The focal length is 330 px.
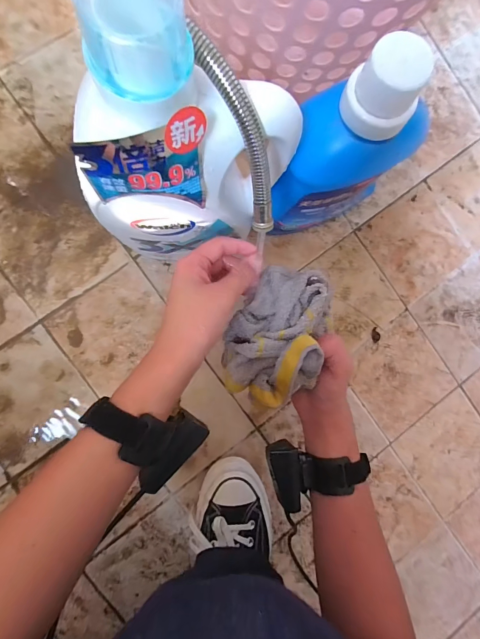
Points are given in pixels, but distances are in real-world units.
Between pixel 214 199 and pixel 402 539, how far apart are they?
0.57m

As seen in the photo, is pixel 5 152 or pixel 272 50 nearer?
pixel 272 50

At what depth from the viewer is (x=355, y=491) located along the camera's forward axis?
0.34 m

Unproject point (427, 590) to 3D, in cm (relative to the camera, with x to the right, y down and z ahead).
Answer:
(29.0, 42.1, 51.7)

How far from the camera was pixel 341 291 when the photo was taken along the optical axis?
20.20 inches

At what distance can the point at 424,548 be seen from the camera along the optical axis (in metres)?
0.52

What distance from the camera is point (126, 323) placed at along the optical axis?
0.46m

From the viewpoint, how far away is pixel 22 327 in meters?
0.45

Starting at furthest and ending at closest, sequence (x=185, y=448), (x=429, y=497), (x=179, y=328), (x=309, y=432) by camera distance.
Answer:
(x=429, y=497), (x=309, y=432), (x=185, y=448), (x=179, y=328)

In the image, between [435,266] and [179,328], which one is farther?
[435,266]

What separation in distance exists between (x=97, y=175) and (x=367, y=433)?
49.0 cm

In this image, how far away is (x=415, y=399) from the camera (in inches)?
20.64

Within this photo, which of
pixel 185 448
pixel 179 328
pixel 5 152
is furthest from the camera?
pixel 5 152

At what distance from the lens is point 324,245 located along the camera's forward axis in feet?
1.67

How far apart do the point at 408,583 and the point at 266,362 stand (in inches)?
18.58

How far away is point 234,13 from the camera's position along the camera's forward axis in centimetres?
34.4

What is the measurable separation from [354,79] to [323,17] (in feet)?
0.34

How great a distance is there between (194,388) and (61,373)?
17.9cm

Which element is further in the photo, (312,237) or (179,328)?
(312,237)

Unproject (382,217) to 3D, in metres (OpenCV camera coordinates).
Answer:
(0.224, -0.161, 0.523)

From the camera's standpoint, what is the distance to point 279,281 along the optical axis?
0.32 m

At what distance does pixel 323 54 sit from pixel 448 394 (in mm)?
503

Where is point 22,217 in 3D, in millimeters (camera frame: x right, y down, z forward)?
(-292, -137, 448)
